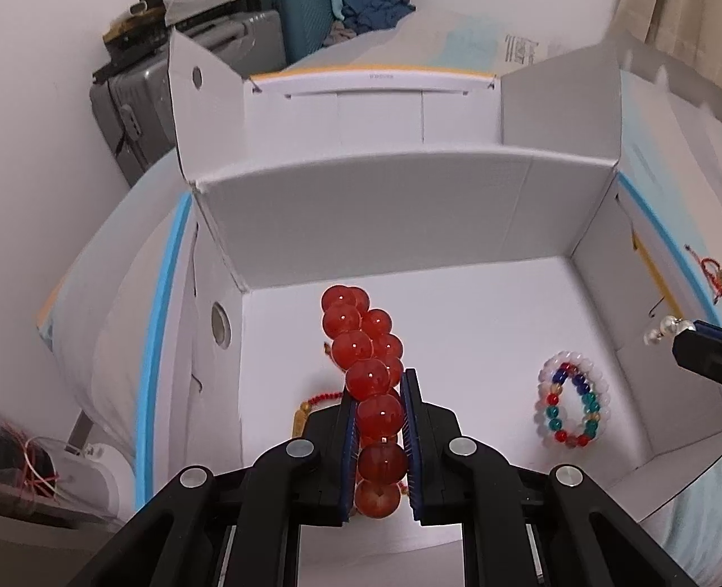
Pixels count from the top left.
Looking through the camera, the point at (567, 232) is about 0.28 meters away.
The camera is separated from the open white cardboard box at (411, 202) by 0.24 meters.
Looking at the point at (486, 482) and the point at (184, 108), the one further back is the point at (184, 108).
